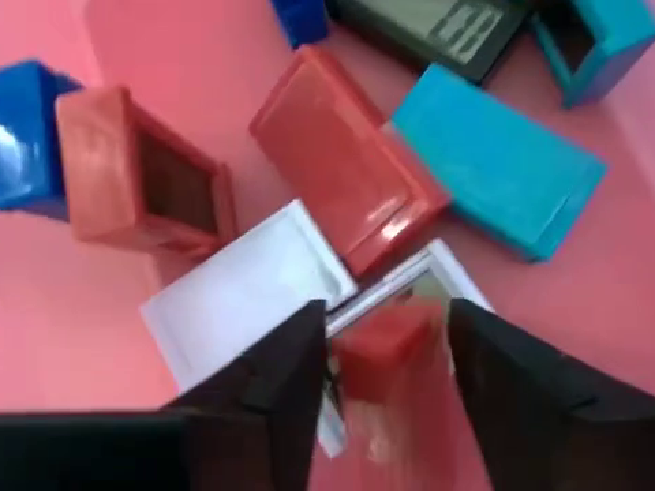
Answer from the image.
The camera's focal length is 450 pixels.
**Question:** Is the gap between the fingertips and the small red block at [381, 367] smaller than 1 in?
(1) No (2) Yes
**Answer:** 2

